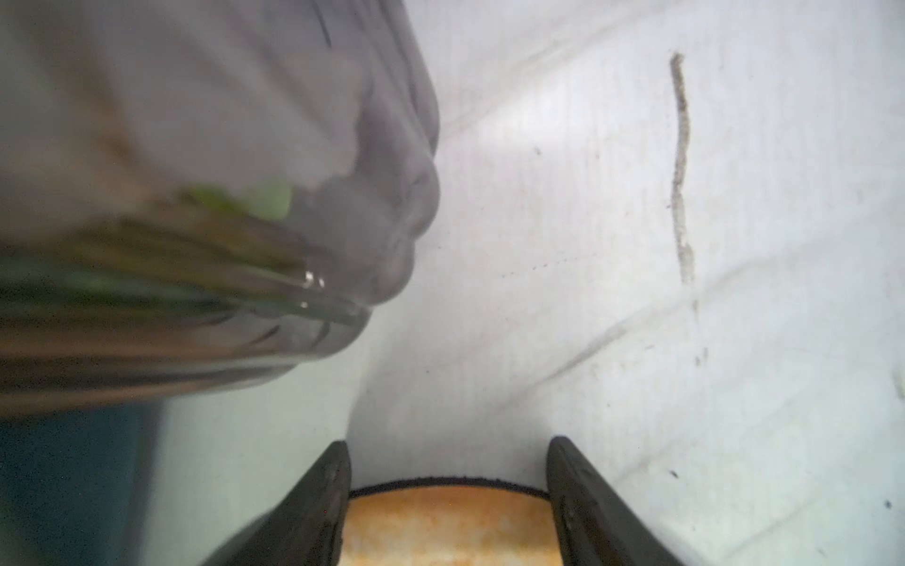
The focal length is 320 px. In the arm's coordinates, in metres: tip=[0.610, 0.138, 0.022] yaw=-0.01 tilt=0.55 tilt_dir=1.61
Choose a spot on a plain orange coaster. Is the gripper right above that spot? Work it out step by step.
Plain orange coaster: at (450, 530)
Spot straight below the gripper: (449, 456)
Error right in the picture ≈ 0.000 m
Error up in the picture ≈ -0.020 m
Picture right, in the arm's axes = (cos(yaw), sin(yaw)) = (cos(-0.01), sin(-0.01)) = (1.000, -0.010)
Picture up, in the arm's axes = (-sin(yaw), cos(yaw)) = (0.010, 1.000)
Move = error right · picture right + error up · picture up = 0.000 · (1.000, -0.010) + (-0.020) · (0.010, 1.000) = (0.000, -0.020) m
New position = tip + move = (0.610, 0.138) + (0.000, -0.020) = (0.610, 0.118) m
Length of the move = √(0.000² + (-0.020)²) = 0.02000 m
Lined up (within 0.02 m)? 0.02000 ≥ 0.02, so no
